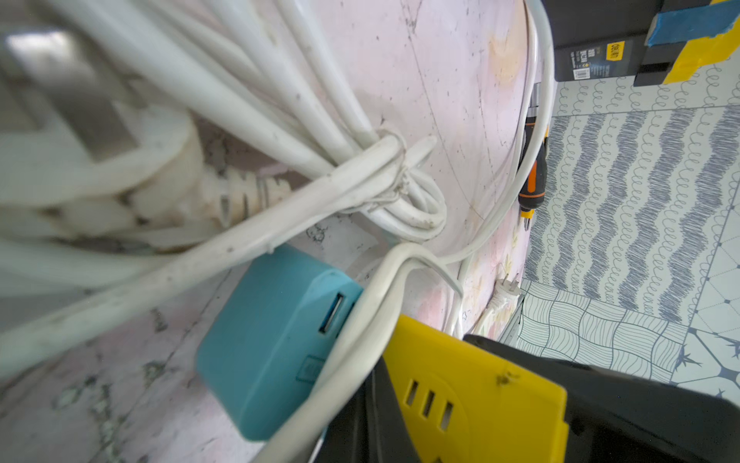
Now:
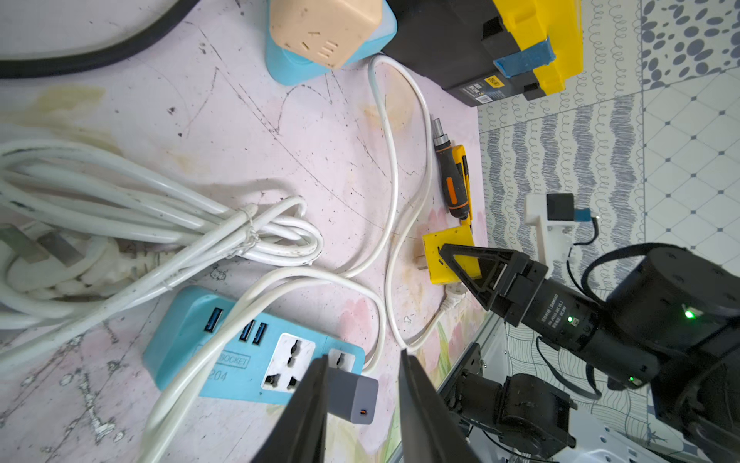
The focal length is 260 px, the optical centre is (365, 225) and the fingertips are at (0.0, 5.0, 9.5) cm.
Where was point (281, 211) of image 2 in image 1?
[425, 153]
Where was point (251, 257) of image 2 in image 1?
[377, 218]
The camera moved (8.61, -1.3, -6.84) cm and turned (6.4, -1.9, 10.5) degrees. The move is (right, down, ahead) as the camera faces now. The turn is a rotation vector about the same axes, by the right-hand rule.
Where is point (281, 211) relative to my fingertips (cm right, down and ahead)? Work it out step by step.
In image 1: (425, 153)
Lens distortion: small
With the camera's turn undone = (425, 153) rotated by (-6.4, 1.9, -10.5) degrees = (421, 173)
Shift in x = 421 − 281 = 140 px
Pixels from centre = 421 − 365 = 56 px
Depth = (focal length × move right − pixels from centre × move ahead) / shift = (260 × 8.61 − 56 × (-6.84)) / 140 = (2238.6 − (-383.04)) / 140 = 2621.64 / 140 = 18.7 cm
Right of the camera = (x − centre x) × depth / focal length = (281 − 365) × 18.7 / 260 = -6.0 cm
Down from the camera = (y − centre y) × depth / focal length = (211 − 225) × 18.7 / 260 = -1.0 cm
From the fingertips = (right, down, depth) − fingertips = (-6.0, -1.0, 18.7) − (0.0, 5.0, 9.5) = (-6.0, -6.0, 9.2) cm
Between the fingers? no
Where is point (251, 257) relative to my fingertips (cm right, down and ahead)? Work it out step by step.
In image 1: (377, 218)
Lens distortion: small
With the camera's turn undone = (377, 218) rotated by (-6.4, 1.9, -10.5) degrees = (387, 244)
Shift in x = 387 − 251 = 136 px
Pixels from centre = 387 − 365 = 22 px
Depth = (focal length × move right − pixels from centre × move ahead) / shift = (260 × 8.61 − 22 × (-6.84)) / 136 = (2238.6 − (-150.48)) / 136 = 2389.08 / 136 = 17.6 cm
Right of the camera ≈ -7.7 cm
Down from the camera ≈ 2.0 cm
From the fingertips = (right, down, depth) − fingertips = (-7.7, 2.0, 17.6) − (0.0, 5.0, 9.5) = (-7.7, -3.0, 8.1) cm
Between the fingers? no
